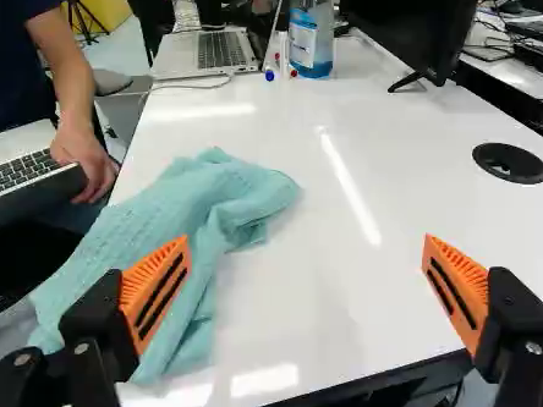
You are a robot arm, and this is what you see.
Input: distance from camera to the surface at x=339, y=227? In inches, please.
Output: 11.5 inches
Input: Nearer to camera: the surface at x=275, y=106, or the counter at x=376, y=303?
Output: the counter at x=376, y=303
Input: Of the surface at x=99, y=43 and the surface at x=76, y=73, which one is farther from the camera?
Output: the surface at x=99, y=43
